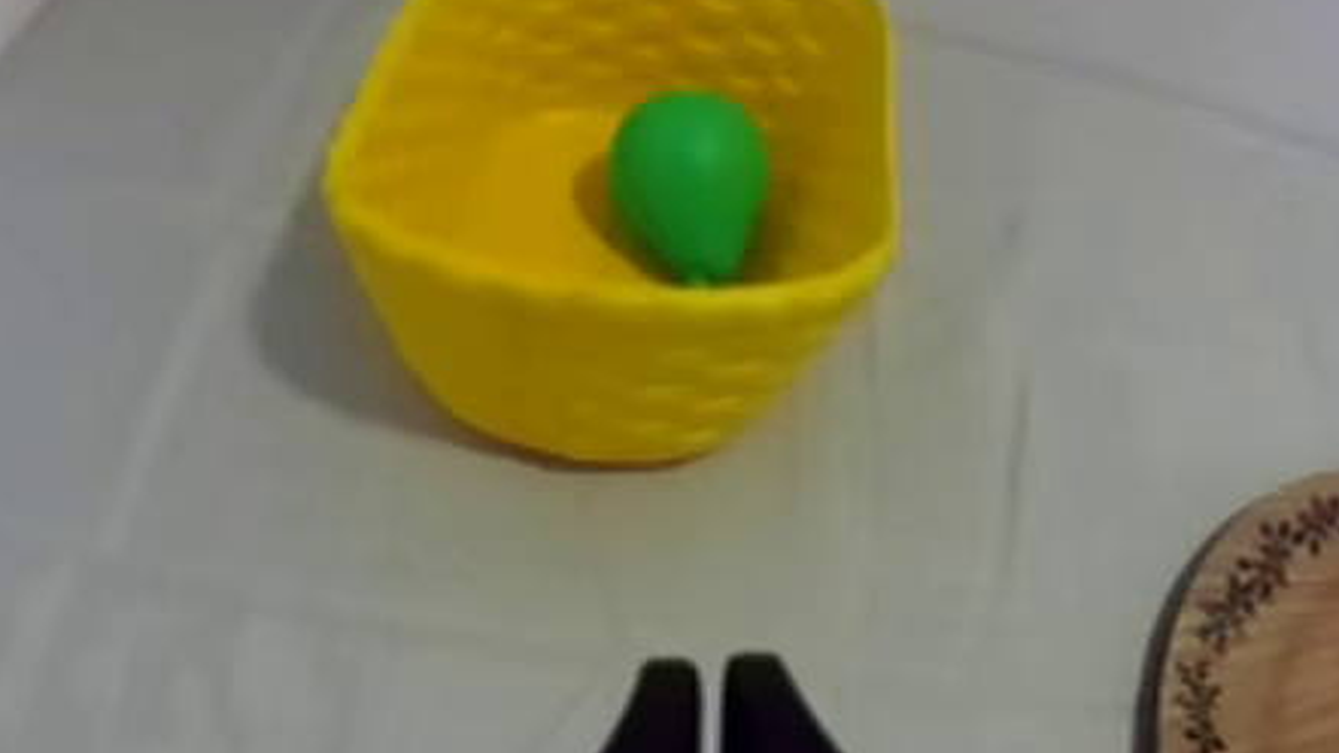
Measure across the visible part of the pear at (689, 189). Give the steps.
Actual size ≈ 6.6 cm
Edge pixels: (608, 189), (766, 189)
Size in pixels = 766 - 608 = 158 px
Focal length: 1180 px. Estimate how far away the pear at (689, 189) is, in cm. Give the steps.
Depth = focal length × actual size / size in pixels = 1180 × 6.6 / 158 = 49.3 cm
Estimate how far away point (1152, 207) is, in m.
0.578
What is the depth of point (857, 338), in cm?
50.9
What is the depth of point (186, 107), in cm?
52.5
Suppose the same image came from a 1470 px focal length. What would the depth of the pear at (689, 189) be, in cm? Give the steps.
Depth = focal length × actual size / size in pixels = 1470 × 6.6 / 158 = 61.4 cm
